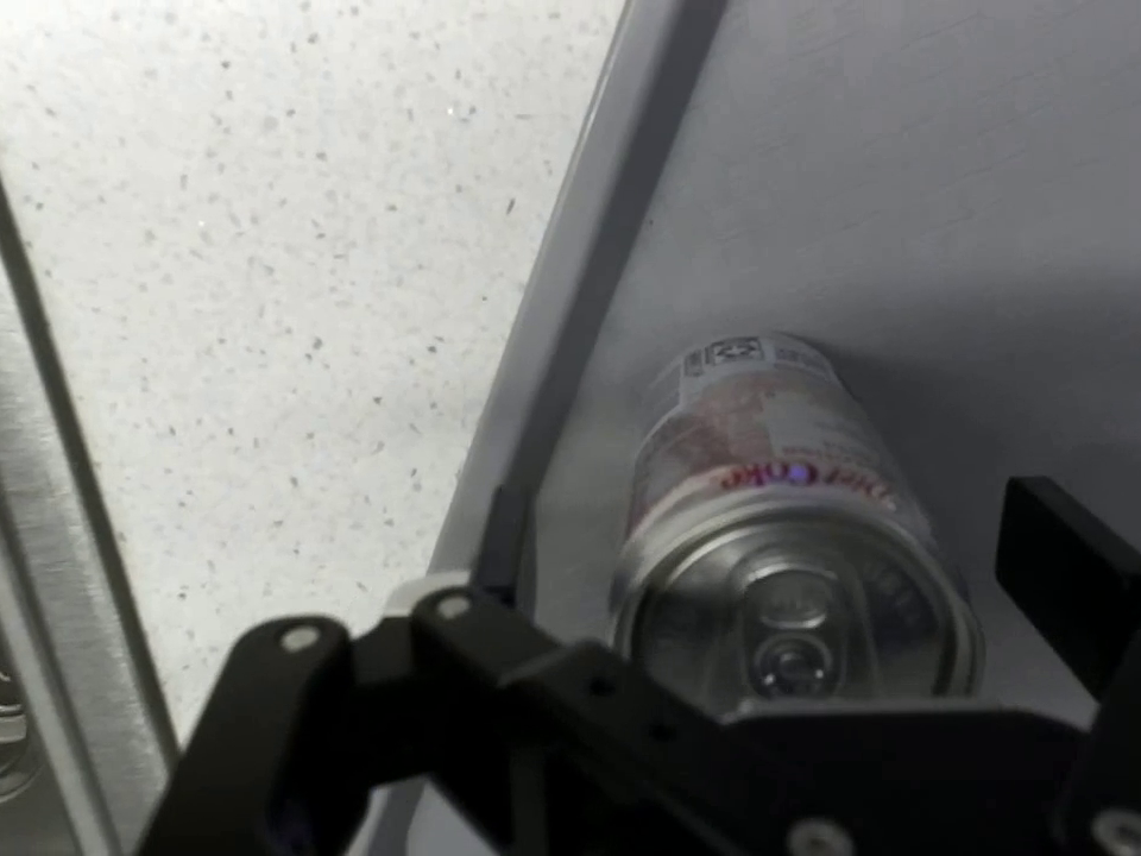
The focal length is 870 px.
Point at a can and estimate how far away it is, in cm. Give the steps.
Pixel: (788, 513)
Opposite edges: (625, 533), (921, 511)
Size in pixels = √((921 − 625)² + (533 − 511)²) = 297 px
Physical size ≈ 4.5 cm
Distance = focal length × physical size / size in pixels = 870 × 4.5 / 297 = 13.2 cm
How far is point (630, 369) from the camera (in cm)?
22.5
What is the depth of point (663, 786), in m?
0.07
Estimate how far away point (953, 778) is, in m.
0.08
